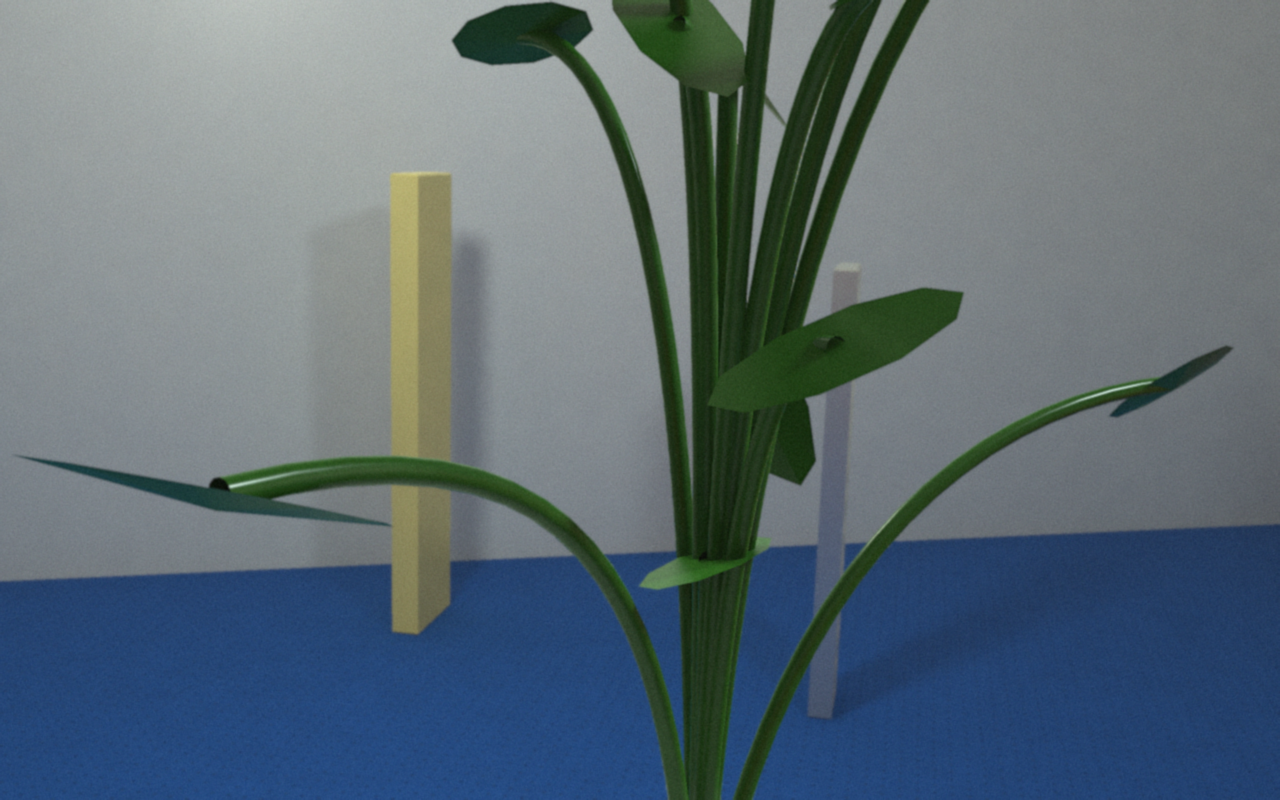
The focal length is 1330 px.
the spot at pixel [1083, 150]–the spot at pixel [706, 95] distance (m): 3.54
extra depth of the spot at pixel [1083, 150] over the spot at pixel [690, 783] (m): 3.26
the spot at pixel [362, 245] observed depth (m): 3.13
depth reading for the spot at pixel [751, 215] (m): 0.23
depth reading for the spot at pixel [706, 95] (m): 0.24
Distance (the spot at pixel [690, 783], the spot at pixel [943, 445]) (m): 3.42
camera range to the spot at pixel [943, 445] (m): 3.59
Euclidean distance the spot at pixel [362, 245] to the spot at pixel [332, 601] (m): 0.83
